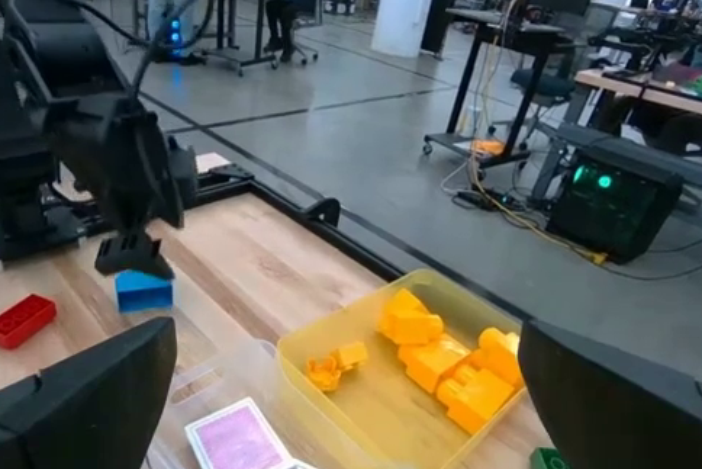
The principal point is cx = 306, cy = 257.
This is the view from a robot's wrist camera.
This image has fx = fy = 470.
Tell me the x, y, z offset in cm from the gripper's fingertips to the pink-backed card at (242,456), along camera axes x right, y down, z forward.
(-6.3, 14.5, 27.8)

